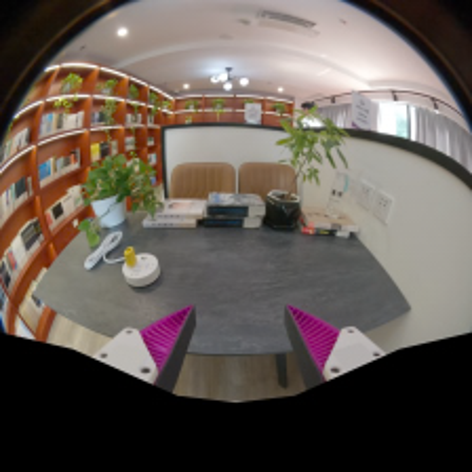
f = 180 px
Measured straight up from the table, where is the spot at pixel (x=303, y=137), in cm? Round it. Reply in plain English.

It's 34 cm up.

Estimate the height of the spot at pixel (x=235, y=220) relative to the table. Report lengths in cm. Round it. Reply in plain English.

Its height is 3 cm.

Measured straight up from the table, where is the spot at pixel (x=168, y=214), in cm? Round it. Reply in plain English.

It's 4 cm up.

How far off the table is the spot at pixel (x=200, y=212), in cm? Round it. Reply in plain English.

It's 5 cm up.

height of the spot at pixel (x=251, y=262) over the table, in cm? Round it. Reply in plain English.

Its height is 0 cm.

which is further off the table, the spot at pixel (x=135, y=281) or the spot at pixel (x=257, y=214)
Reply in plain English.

The spot at pixel (x=257, y=214) is higher.

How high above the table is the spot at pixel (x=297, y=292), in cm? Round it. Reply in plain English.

It's 0 cm up.

